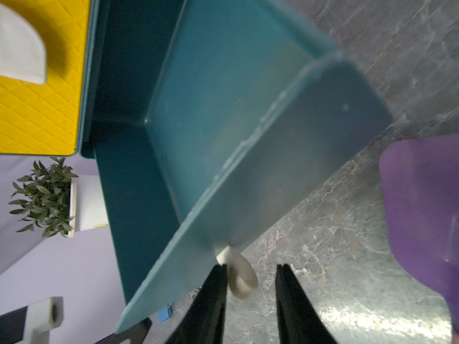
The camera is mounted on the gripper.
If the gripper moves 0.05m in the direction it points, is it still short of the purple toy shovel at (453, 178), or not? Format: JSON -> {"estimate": false}
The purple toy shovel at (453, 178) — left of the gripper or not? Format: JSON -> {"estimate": false}
